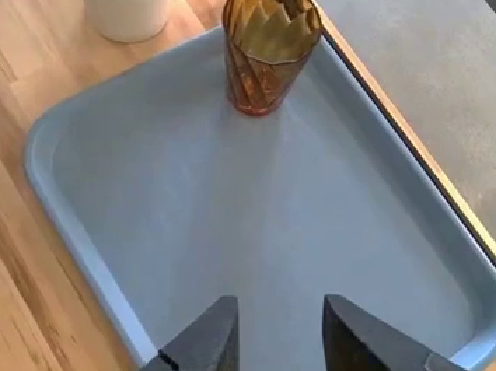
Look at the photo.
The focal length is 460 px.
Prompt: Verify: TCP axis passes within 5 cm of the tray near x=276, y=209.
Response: nope

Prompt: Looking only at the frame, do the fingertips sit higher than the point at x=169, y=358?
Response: yep

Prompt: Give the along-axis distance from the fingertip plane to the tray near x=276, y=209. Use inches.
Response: approx. 14.4 in

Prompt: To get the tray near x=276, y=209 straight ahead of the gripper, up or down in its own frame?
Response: down

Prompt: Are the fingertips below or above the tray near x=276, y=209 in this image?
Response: below

